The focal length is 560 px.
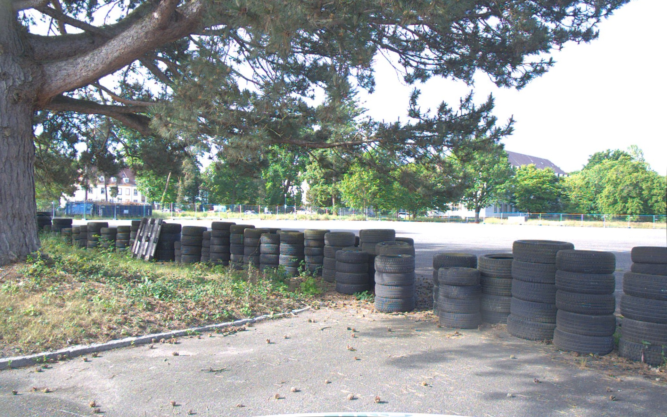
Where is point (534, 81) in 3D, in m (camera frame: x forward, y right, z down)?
(9.53, 3.33, -2.00)

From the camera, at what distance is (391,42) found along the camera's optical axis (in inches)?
188

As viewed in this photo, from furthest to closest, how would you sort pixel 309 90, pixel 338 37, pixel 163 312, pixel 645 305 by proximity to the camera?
pixel 309 90 → pixel 163 312 → pixel 645 305 → pixel 338 37

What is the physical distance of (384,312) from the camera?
8.45m

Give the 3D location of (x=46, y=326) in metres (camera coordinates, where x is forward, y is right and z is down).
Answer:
(6.16, -3.22, 1.26)

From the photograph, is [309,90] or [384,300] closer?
[384,300]

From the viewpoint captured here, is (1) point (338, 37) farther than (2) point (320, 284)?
No

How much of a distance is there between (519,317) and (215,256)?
8844mm

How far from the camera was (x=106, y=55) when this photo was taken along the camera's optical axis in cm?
855

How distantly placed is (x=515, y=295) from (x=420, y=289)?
10.4 ft

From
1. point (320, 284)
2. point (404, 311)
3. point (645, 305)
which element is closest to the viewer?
point (645, 305)

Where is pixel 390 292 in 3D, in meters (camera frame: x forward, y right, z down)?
(8.49, 0.79, 1.26)

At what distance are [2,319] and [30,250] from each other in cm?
279

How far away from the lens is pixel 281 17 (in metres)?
3.48

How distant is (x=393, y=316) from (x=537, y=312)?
2108 millimetres

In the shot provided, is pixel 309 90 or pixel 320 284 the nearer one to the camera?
pixel 320 284

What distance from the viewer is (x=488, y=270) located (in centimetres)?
774

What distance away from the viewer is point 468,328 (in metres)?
7.36

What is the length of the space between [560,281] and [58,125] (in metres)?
12.9

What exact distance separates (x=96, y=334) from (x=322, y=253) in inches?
252

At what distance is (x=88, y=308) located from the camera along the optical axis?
679 cm

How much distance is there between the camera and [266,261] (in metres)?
12.8

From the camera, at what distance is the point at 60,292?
748 centimetres
